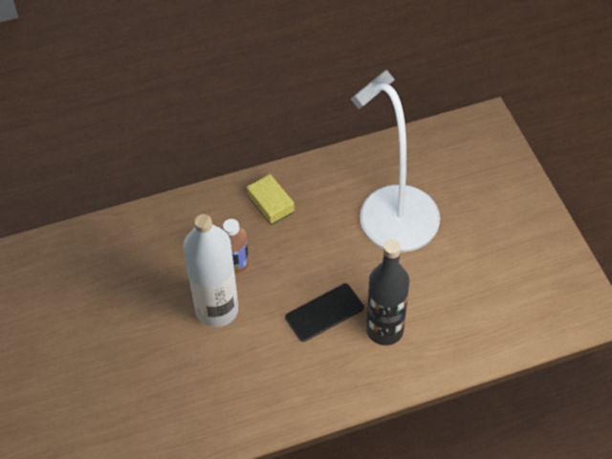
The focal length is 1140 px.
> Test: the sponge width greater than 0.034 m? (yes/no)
Yes
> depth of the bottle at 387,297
The bottle at 387,297 sits about 2.12 m away.
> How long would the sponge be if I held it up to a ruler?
Maybe 0.10 m.
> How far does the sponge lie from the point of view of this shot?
The camera is 2.43 m from the sponge.
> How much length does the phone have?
Probably 0.15 m.
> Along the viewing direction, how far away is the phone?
It's 2.31 m away.
